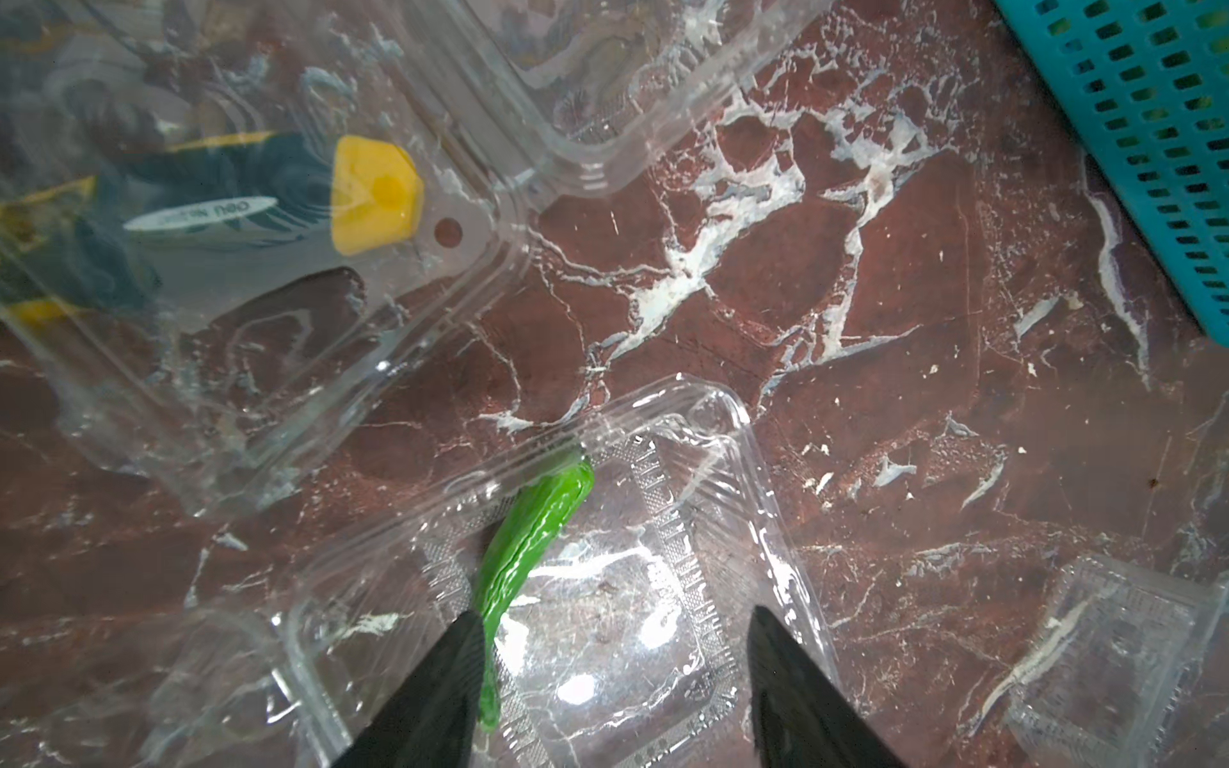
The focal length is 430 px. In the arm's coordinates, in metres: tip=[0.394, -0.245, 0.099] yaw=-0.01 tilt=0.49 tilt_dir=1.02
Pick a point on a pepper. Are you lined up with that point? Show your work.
Pepper: at (544, 505)
Spot straight below the gripper: (564, 517)
Error right in the image ≈ -0.007 m
Error up in the image ≈ 0.005 m
Image right, in the arm's axes = (cos(yaw), sin(yaw)) = (cos(-0.01), sin(-0.01)) = (1.000, -0.010)
Image up, in the arm's axes = (-sin(yaw), cos(yaw)) = (0.010, 1.000)
Move = error right × image right + error up × image up = -0.007 × (1.000, -0.010) + 0.005 × (0.010, 1.000) = (-0.007, 0.005) m
Goal = tip + move = (0.394, -0.245) + (-0.007, 0.005) = (0.387, -0.240) m
Distance to move = √((-0.007)² + 0.005²) = 0.009 m
Lined up (within 0.02 m)? 0.009 < 0.02, so yes
